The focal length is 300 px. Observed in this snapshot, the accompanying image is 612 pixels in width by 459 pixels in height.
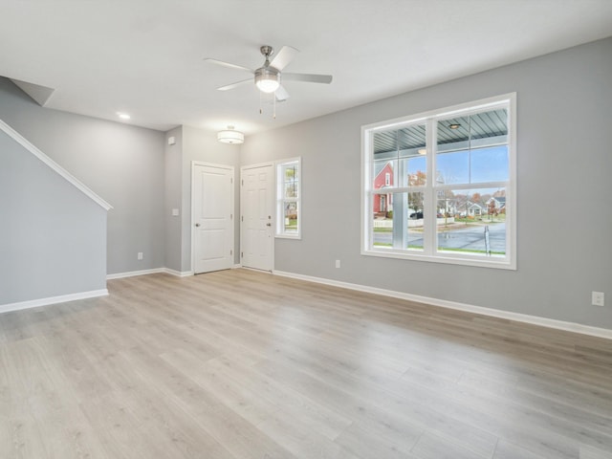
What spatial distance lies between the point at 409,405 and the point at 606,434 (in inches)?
39.4

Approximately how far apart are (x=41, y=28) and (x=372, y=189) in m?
4.07

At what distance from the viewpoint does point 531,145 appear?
3193mm

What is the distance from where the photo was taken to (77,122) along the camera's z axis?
16.6ft

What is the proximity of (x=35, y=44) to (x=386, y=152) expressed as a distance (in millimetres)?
4204

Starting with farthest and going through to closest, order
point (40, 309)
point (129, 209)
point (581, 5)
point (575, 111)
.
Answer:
point (129, 209), point (40, 309), point (575, 111), point (581, 5)

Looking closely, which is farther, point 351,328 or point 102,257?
point 102,257

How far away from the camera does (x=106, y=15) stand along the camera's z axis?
254 cm

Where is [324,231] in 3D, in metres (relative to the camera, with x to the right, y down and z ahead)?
(0.32, 0.04, 5.07)

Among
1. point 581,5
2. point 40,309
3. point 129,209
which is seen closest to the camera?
point 581,5

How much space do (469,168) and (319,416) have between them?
3335 millimetres

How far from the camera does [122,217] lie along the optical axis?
5582 mm

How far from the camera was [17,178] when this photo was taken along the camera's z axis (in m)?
3.65

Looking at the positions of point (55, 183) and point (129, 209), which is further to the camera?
point (129, 209)

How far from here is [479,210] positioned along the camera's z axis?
3.69m

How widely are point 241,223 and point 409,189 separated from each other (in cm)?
378

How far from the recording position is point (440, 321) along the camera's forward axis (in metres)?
3.27

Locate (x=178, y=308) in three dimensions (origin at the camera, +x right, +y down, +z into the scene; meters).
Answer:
(-1.60, 0.99, 3.75)

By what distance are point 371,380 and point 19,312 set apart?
4146 mm

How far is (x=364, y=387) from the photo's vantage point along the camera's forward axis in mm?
2029

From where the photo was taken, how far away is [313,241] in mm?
5234

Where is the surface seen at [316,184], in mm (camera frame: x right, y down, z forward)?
(190, -785, 5164)

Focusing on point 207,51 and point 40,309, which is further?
point 40,309
